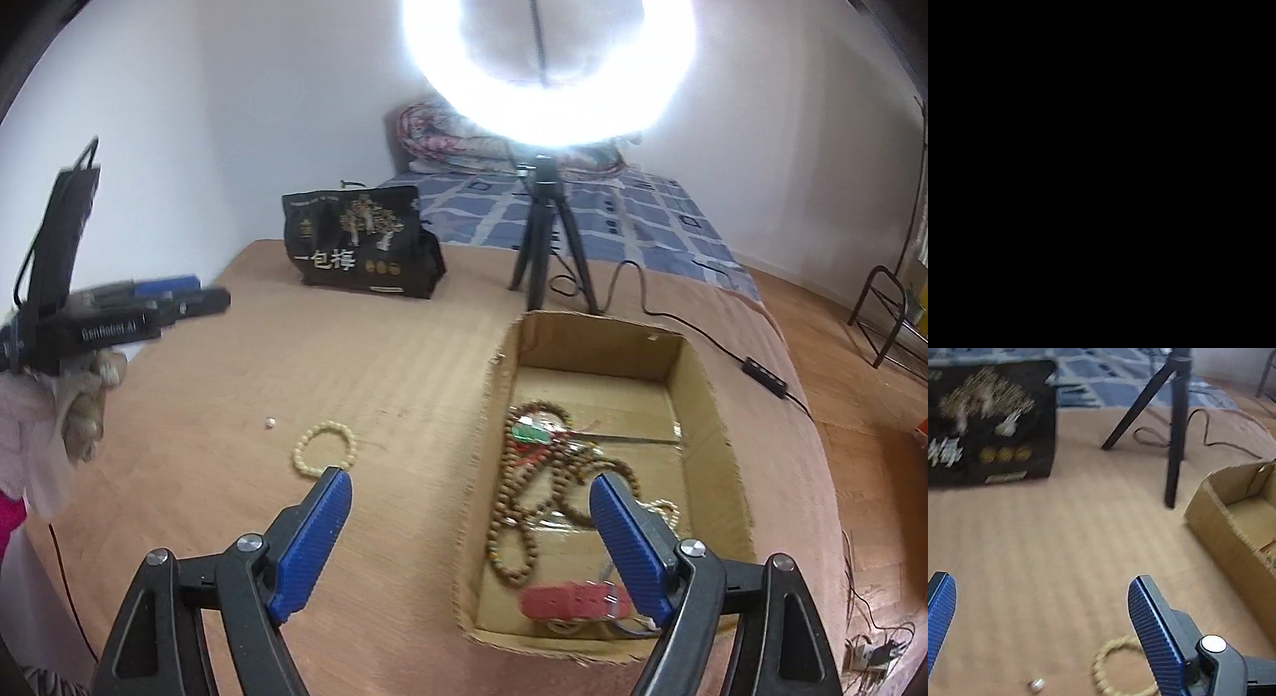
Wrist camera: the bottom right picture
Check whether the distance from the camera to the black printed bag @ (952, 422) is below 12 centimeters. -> No.
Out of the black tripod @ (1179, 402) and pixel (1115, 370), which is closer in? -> The closer one is the black tripod @ (1179, 402).
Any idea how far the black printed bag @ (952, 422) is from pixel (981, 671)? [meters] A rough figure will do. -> Somewhere around 0.24 meters.
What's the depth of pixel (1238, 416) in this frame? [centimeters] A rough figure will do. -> 65 centimeters from the camera.
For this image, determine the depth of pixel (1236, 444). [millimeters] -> Roughly 544 millimeters from the viewpoint.
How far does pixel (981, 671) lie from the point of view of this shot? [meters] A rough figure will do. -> About 0.21 meters.
